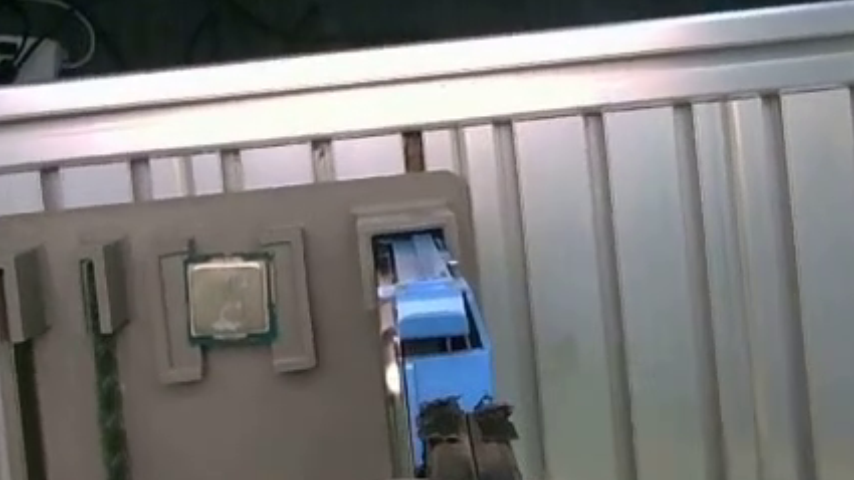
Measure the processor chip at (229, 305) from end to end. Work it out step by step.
Real size ~ 3.6 cm
Endpoints: (226, 255), (232, 342)
Apparent size = sqrt((232 - 226)**2 + (342 - 255)**2) = 87 px
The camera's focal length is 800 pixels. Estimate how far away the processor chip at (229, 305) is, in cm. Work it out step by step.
Depth = focal length * real size / apparent size = 800 * 3.6 / 87 = 33.1 cm
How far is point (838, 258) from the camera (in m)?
0.35
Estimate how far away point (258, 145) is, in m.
0.35
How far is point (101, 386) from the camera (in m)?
0.31
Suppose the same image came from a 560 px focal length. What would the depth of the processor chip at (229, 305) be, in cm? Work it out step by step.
Depth = focal length * real size / apparent size = 560 * 3.6 / 87 = 23.2 cm
